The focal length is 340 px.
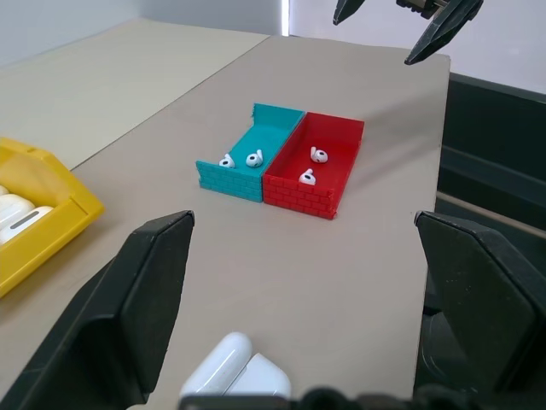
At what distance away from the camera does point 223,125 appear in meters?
0.440

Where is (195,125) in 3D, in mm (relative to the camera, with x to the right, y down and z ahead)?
(-101, -107, 442)

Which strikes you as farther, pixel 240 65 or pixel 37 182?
pixel 240 65

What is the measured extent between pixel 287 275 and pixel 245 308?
0.042 m

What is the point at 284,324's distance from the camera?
22.9cm

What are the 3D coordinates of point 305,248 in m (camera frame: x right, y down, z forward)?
(0.027, 0.035, 0.278)

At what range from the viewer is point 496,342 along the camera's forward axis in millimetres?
68

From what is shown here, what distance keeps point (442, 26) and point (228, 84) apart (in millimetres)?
375

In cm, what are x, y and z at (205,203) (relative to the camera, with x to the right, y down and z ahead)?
(-6.5, -0.3, 32.2)

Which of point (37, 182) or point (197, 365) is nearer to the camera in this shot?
point (197, 365)

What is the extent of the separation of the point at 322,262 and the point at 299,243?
0.026 meters

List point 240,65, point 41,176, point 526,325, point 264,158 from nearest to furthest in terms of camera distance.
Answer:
point 526,325, point 41,176, point 264,158, point 240,65

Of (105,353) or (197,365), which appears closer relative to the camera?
(105,353)

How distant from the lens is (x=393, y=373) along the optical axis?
0.203 m

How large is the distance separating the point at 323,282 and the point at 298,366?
6.8cm

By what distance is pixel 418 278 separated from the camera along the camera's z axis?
0.257 m

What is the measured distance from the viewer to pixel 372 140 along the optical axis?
411mm

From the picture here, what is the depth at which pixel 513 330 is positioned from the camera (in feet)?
0.208

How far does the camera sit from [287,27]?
1.094m

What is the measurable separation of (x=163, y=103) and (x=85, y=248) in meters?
0.278

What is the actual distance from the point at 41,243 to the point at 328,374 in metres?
0.227

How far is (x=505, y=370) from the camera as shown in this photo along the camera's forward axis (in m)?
0.065

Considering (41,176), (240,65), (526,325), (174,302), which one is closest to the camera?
(526,325)
